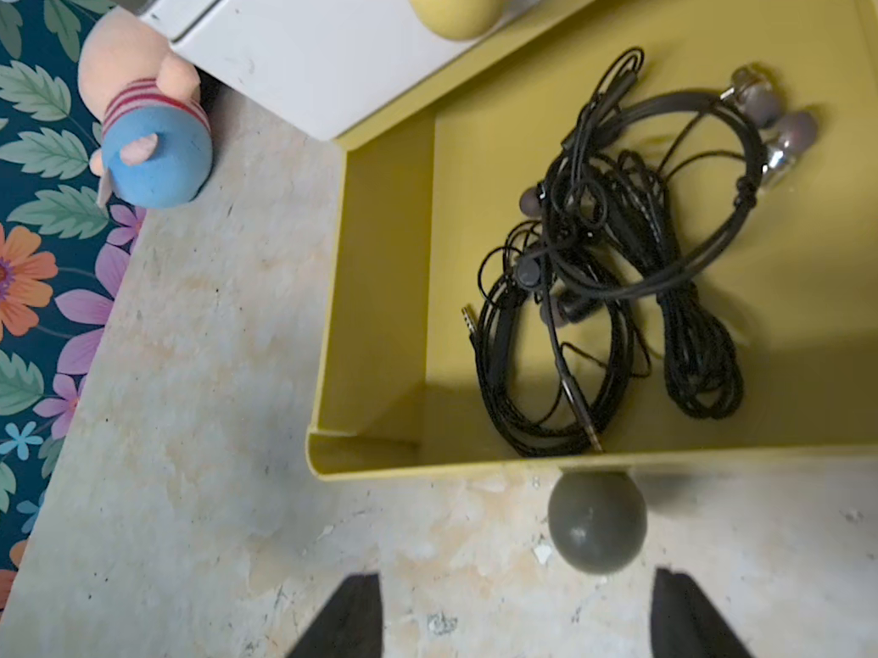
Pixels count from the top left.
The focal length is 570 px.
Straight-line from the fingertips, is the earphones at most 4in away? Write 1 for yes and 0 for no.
0
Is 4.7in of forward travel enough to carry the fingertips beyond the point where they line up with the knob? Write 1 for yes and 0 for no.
1
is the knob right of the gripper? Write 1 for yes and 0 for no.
1
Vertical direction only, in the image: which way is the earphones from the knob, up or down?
up
